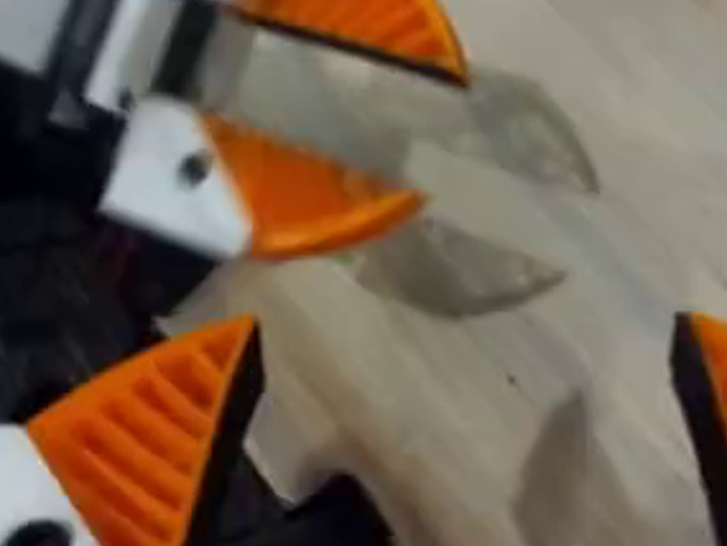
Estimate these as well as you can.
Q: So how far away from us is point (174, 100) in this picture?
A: 31.1 centimetres
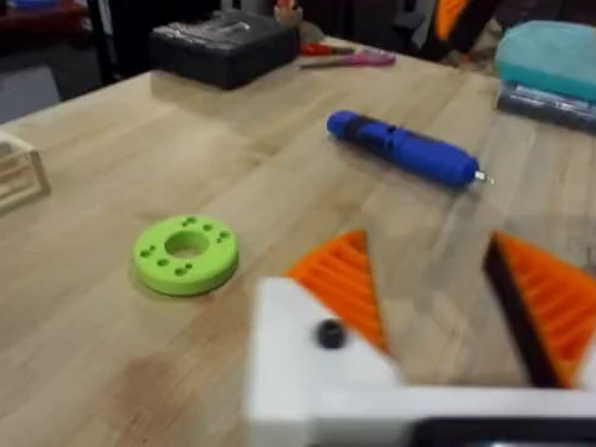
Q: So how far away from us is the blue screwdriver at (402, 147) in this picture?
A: 54.7 centimetres
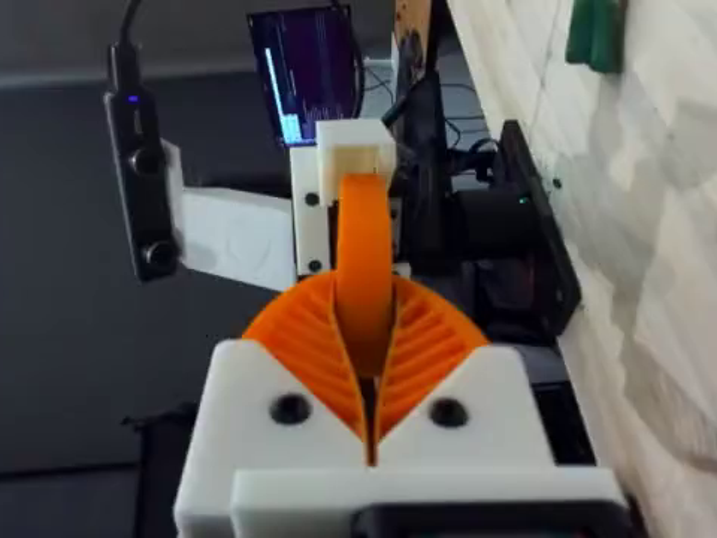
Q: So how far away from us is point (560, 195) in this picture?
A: 42.3 centimetres
